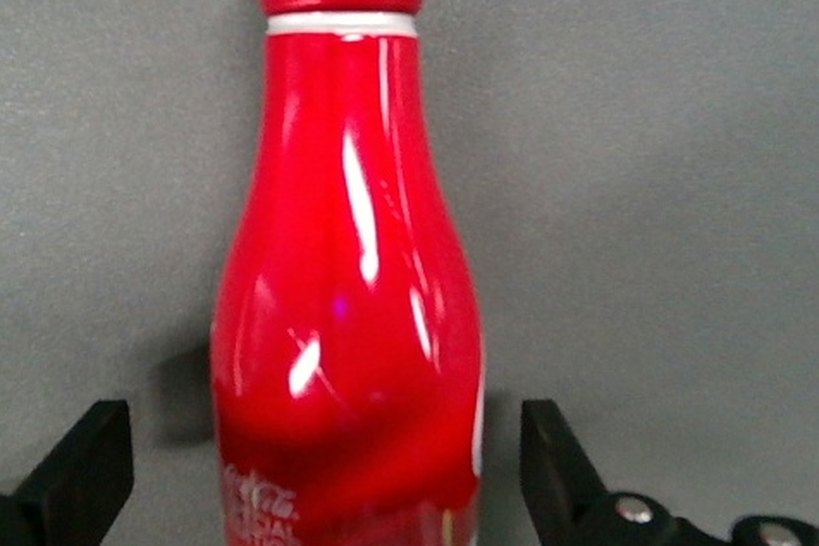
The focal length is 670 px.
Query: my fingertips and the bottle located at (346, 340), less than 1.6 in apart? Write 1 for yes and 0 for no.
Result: 0
